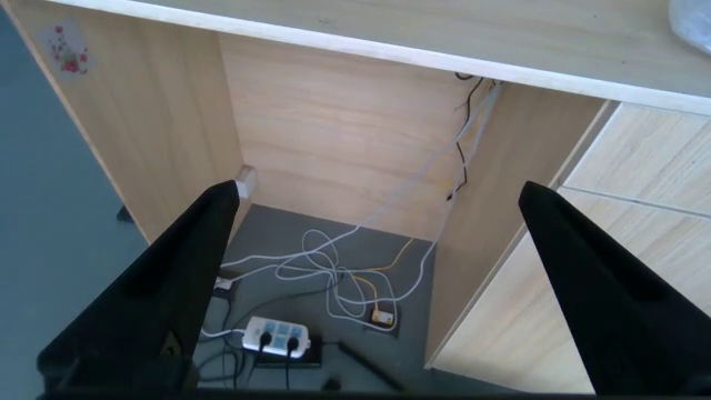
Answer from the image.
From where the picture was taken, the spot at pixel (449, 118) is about 991 mm away.
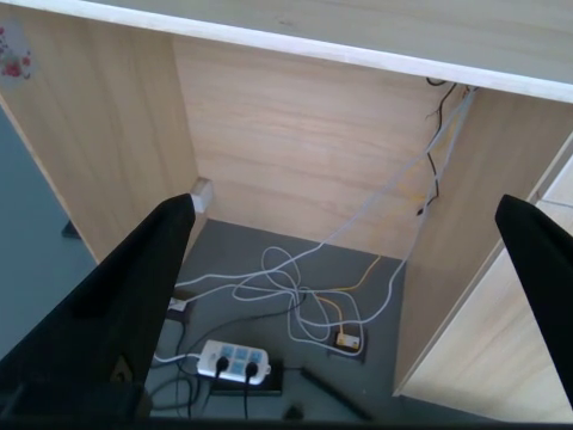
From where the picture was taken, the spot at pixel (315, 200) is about 1255 mm away.
